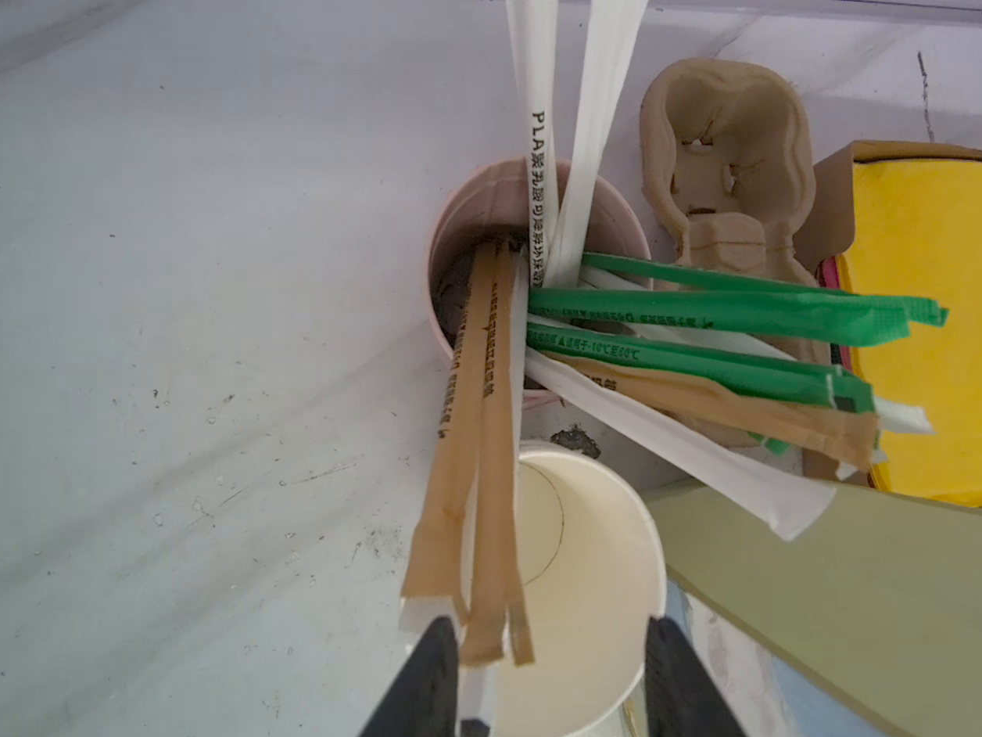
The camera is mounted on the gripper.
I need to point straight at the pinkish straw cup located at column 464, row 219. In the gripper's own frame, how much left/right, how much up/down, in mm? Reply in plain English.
It's 39 mm to the left and 31 mm up in the gripper's frame.

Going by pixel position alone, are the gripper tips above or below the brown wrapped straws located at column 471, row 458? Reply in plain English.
The gripper tips appear below the brown wrapped straws located at column 471, row 458 in the picture.

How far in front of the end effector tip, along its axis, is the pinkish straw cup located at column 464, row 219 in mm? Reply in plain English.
I'd say 172 mm.

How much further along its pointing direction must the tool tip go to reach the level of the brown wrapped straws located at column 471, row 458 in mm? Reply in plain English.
Approx. 50 mm.

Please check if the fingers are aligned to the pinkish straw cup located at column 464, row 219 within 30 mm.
No.

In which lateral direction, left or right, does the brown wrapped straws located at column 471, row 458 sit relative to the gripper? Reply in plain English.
Hmm, left.

